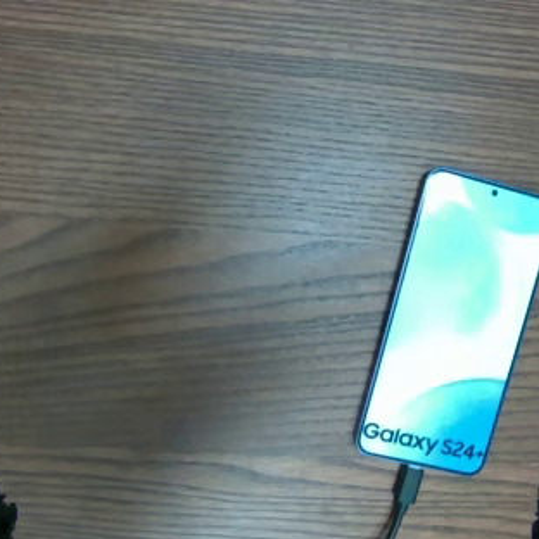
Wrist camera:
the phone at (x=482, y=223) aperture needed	8 centimetres
